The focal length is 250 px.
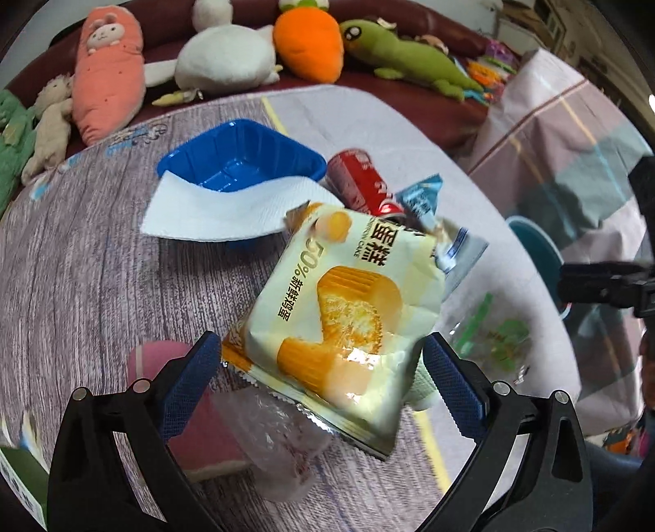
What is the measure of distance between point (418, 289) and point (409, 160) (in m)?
0.287

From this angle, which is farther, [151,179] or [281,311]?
[151,179]

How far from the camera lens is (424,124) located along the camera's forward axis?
23.12 inches

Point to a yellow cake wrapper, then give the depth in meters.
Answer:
(348, 311), 0.105 meters

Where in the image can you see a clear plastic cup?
(278,442)

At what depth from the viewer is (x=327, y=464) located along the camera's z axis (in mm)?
136

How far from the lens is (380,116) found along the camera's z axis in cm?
39.2

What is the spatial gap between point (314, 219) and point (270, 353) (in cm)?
6.6

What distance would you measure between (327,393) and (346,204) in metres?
0.165

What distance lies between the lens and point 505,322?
17.2 cm

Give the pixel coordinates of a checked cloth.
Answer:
(573, 135)

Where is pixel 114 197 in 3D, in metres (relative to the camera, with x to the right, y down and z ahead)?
(-0.271, -0.090, 0.239)

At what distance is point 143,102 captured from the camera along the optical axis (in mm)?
492

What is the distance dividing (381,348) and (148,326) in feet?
0.615

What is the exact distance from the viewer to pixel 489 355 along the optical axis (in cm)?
16.7

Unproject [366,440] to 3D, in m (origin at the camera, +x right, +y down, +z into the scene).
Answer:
(0.019, 0.072, 0.084)

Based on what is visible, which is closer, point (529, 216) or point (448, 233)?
point (448, 233)

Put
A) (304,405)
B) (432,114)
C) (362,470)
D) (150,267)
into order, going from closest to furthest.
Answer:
(304,405)
(362,470)
(150,267)
(432,114)

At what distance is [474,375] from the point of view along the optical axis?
7.1 cm

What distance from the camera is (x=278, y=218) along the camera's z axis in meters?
0.157
